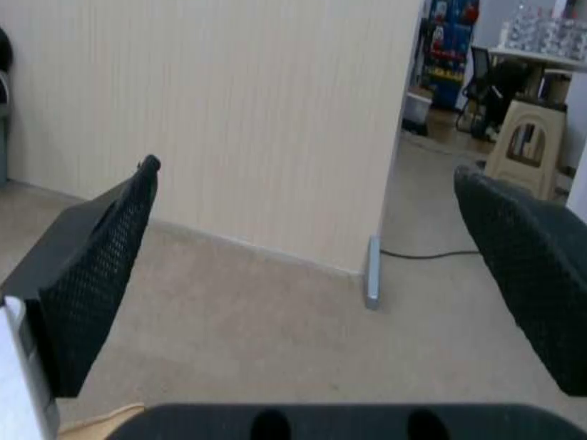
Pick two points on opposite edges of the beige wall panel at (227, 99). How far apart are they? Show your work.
Real size ≈ 118.6 cm
Opposite edges: (15, 99), (401, 99)
Apparent size = 401 − 15 = 386 px
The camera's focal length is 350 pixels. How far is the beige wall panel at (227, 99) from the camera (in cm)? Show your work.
Depth = focal length × real size / apparent size = 350 × 118.6 / 386 = 107.5 cm
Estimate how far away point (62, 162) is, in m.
1.123
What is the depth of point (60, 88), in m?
1.072
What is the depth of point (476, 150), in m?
3.588
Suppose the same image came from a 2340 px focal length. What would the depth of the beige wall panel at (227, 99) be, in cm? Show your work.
Depth = focal length × real size / apparent size = 2340 × 118.6 / 386 = 719.0 cm
